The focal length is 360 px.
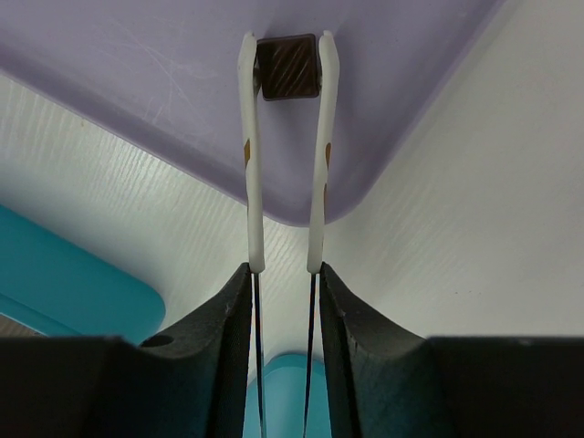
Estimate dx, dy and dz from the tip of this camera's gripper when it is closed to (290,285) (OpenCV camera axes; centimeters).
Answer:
(0.2, 1.9, 6.9)

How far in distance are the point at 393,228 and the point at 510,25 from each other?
107 mm

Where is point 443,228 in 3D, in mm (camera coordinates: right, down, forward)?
(84, 5, 195)

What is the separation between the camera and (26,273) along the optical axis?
0.599 feet

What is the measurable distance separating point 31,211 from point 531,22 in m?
0.274

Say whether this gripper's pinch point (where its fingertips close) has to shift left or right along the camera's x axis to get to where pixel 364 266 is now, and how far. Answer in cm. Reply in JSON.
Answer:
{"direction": "right", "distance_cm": 4.5}

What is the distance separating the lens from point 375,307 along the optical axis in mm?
220

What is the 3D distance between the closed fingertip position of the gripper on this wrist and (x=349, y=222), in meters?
0.062

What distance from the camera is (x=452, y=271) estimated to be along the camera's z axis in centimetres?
20.6

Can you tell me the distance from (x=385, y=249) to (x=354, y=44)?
0.355ft

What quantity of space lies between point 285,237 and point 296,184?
0.033 m

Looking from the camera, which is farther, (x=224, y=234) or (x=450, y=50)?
(x=224, y=234)

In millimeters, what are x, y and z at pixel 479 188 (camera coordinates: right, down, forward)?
(99, -17, 185)

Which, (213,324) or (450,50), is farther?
(450,50)

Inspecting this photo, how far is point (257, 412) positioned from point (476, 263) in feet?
0.608

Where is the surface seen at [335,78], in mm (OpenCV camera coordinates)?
(19, -61, 152)

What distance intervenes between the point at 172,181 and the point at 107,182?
37 mm

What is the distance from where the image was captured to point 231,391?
0.078 meters

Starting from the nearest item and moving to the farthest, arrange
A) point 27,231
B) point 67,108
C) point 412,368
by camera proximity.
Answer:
point 412,368, point 67,108, point 27,231

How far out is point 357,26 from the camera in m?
0.156

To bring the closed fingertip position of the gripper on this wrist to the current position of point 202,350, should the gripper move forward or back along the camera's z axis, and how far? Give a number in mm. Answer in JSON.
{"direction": "back", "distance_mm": 85}

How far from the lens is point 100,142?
18.8 centimetres

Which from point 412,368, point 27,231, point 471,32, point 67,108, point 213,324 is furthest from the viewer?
point 27,231

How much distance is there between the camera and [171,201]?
0.199 meters

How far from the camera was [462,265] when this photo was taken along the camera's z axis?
0.670ft

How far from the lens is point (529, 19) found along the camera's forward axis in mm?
152

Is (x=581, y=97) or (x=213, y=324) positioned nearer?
(x=213, y=324)
